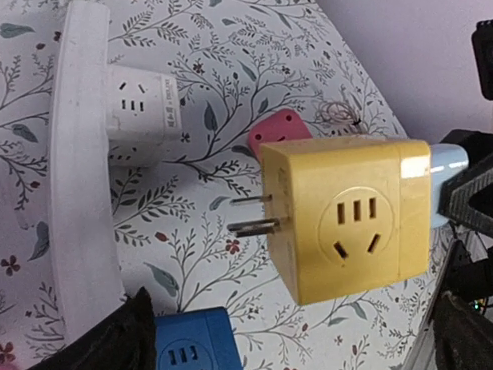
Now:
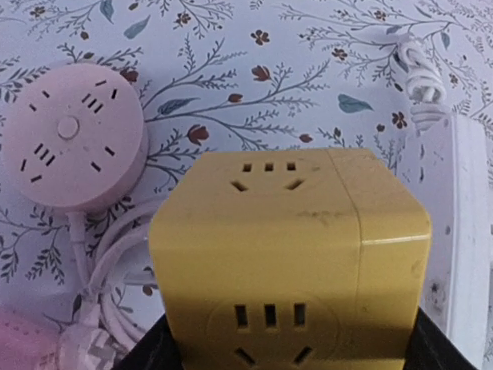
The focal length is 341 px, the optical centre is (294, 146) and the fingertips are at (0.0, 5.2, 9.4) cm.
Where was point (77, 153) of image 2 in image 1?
out of view
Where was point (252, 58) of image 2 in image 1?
out of view
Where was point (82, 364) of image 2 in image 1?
out of view
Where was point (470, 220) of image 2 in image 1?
[74, 86]
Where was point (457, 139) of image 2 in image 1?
[70, 19]
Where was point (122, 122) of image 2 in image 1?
out of view
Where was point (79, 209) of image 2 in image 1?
out of view
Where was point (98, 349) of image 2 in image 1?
out of view
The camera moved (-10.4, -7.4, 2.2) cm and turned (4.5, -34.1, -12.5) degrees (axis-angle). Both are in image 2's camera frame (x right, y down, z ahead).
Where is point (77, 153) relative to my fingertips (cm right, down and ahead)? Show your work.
Match in image 1: out of view, so can't triangulate
Estimated depth: about 17.6 cm
Right of the camera: about -12.9 cm
Down from the camera: about 0.4 cm
Offset = (right, down, depth) - fingertips = (-12.9, 0.4, 17.6) - (0.0, 5.2, 9.4) = (-12.9, -4.8, 8.2) cm
Between the fingers? no
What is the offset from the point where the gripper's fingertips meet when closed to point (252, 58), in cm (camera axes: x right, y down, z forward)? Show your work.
Match in image 1: out of view, so can't triangulate
Estimated depth: about 27.5 cm
Right of the camera: about -3.5 cm
Down from the camera: about -7.3 cm
Offset = (right, down, depth) - fingertips = (-3.5, -7.3, 27.5) - (0.0, 5.2, 9.4) = (-3.5, -12.5, 18.1) cm
Between the fingers? no
